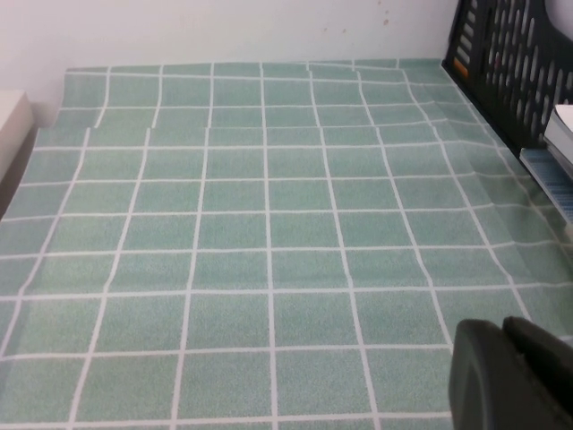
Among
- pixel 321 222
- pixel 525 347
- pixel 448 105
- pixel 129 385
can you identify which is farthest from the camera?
pixel 448 105

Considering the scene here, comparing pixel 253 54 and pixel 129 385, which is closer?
pixel 129 385

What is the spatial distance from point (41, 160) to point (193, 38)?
0.692 feet

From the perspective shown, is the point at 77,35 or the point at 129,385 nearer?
the point at 129,385

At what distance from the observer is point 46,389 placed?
282mm

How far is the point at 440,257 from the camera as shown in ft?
1.211

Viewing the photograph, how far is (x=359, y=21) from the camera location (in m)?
0.582

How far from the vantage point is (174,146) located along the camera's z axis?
1.552 feet

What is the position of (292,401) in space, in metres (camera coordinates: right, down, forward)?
(0.002, 0.093, 0.280)

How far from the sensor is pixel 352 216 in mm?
404

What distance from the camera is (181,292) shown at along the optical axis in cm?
33.9

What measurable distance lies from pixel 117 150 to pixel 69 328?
0.195 meters

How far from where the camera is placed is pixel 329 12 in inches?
22.49

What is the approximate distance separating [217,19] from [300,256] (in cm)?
31.0

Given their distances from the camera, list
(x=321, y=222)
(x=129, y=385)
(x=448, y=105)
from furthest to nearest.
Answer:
(x=448, y=105) > (x=321, y=222) > (x=129, y=385)

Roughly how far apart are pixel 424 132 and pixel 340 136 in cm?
7.8

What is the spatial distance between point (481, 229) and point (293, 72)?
28.7cm

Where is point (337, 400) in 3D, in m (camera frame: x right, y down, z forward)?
(0.026, 0.093, 0.281)

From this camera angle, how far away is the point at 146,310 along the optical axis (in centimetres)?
32.6

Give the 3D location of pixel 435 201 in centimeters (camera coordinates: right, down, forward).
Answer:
(11.3, -1.5, 42.0)

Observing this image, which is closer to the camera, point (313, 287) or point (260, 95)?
point (313, 287)

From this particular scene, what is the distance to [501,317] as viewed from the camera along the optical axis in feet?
1.074

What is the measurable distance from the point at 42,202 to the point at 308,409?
10.16 inches
